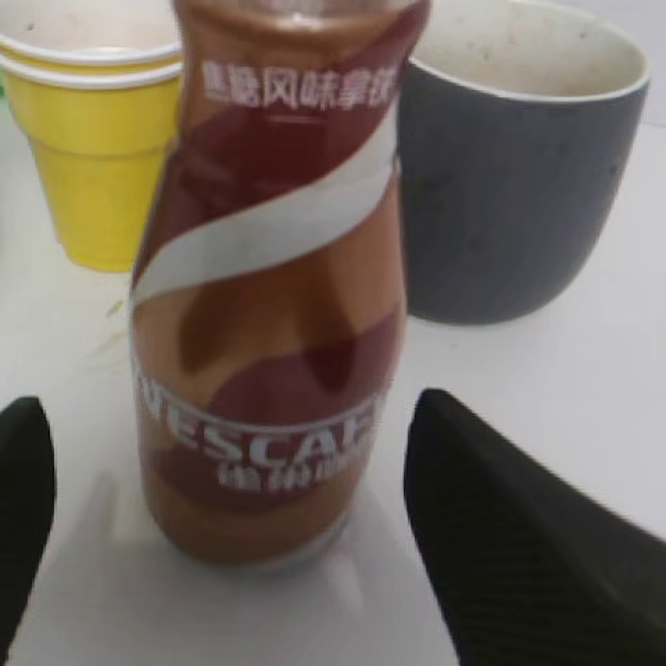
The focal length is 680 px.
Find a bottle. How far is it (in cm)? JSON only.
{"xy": [268, 287], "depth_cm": 10.5}
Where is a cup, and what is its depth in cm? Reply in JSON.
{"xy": [511, 61], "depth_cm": 23.5}
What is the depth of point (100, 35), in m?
0.23
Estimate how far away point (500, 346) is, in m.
0.22
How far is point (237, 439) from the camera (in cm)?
12.3
